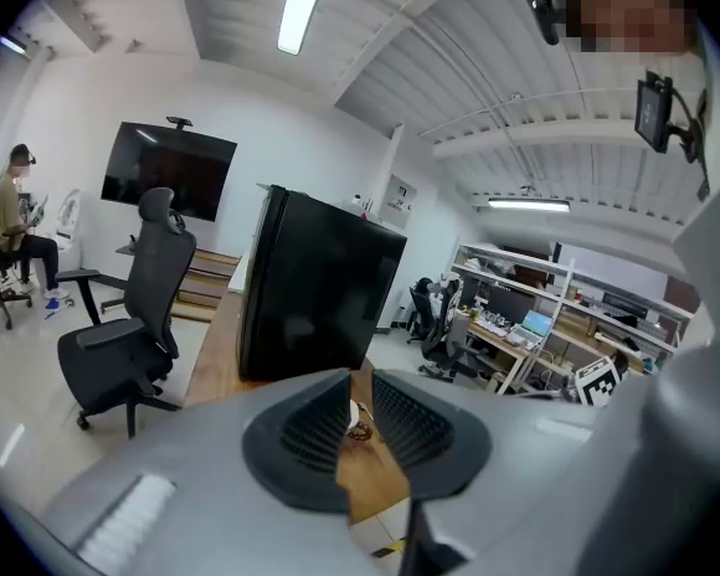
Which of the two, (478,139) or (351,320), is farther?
(478,139)

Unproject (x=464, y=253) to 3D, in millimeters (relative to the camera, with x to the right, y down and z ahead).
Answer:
(2082, -666, 3404)

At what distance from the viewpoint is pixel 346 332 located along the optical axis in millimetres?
525

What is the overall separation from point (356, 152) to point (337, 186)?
21.08 inches

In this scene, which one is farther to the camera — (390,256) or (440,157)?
(440,157)

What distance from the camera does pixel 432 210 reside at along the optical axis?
8.543 ft

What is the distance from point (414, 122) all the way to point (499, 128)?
3.464 feet

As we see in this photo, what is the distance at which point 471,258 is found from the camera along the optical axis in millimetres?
3434

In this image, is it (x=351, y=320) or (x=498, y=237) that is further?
(x=498, y=237)

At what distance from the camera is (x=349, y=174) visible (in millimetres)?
2027

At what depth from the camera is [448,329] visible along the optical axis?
160.6 cm

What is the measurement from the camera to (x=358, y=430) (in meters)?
0.354

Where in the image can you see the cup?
(353,414)

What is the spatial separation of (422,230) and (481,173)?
1.414 metres

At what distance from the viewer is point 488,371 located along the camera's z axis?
2192 mm

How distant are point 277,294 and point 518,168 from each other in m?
3.237

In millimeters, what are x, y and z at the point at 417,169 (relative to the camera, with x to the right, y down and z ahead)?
(800, -1628, 2249)

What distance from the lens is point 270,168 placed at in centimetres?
161.1
